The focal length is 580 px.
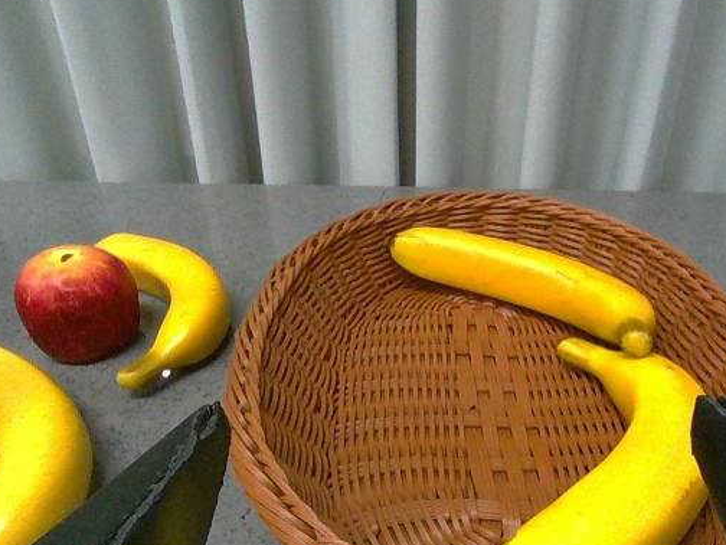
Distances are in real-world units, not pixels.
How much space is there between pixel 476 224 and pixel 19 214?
471 mm

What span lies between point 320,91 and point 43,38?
0.303 m

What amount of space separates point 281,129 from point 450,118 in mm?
183

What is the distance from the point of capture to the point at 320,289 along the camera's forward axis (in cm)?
36.0

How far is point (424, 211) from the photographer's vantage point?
0.416 m

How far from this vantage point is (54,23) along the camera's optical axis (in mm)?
630

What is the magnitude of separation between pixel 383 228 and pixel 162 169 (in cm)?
39.3

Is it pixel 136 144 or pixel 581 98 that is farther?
pixel 136 144

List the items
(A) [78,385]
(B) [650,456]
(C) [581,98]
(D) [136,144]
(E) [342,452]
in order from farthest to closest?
(D) [136,144] > (C) [581,98] > (A) [78,385] > (E) [342,452] > (B) [650,456]

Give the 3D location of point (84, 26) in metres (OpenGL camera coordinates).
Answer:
(-0.279, 0.247, -0.594)

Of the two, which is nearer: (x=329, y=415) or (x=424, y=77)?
(x=329, y=415)

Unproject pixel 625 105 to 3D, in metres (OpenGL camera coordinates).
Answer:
(0.282, 0.179, -0.600)

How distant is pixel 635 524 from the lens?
19.7 centimetres

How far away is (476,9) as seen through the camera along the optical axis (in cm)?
57.2

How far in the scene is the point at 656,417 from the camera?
245 mm

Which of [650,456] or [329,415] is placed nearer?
[650,456]

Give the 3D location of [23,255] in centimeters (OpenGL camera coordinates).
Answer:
(-29.5, 1.4, -51.5)

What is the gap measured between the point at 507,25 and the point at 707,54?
0.205 meters

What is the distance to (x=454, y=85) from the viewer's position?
0.595 m

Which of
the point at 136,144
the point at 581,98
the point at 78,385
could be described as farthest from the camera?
the point at 136,144

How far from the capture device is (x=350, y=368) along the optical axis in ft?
1.116

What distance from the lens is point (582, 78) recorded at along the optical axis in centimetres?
59.2

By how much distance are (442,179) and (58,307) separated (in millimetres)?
423
